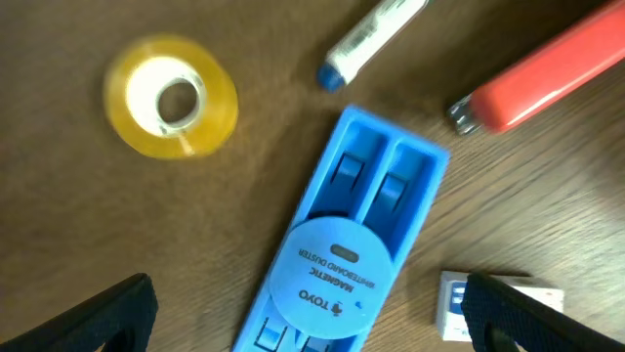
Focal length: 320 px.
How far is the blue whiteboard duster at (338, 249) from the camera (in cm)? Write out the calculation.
Physical size: about 5.1 cm
Edges: (289, 226), (396, 276)
Size in pixels = sqrt((396 - 289)^2 + (276 - 226)^2) = 118 px
Depth = focal length * physical size / size in pixels = 320 * 5.1 / 118 = 13.8 cm
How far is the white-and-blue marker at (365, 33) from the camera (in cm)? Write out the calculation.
Physical size: about 1.5 cm
Edges: (357, 25), (380, 48)
Size in pixels = sqrt((380 - 357)^2 + (48 - 25)^2) = 33 px
Depth = focal length * physical size / size in pixels = 320 * 1.5 / 33 = 14.5 cm
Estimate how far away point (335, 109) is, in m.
0.16
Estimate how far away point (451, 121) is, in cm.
15.7
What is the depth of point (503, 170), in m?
0.16
